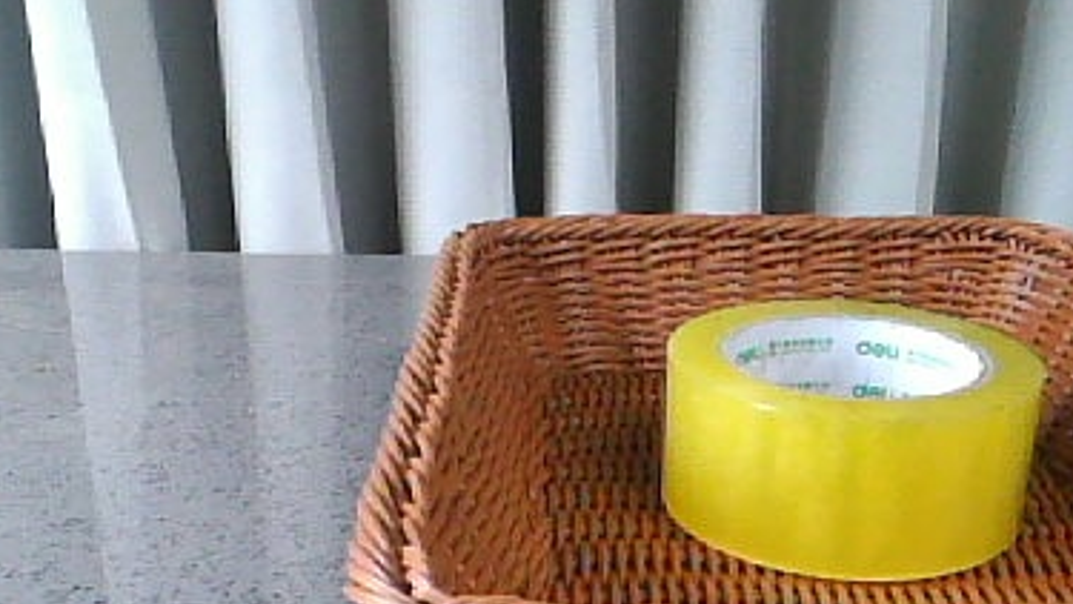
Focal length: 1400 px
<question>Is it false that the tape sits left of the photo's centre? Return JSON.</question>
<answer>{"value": "yes"}</answer>
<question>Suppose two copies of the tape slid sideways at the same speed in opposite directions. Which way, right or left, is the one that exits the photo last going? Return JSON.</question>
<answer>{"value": "left"}</answer>
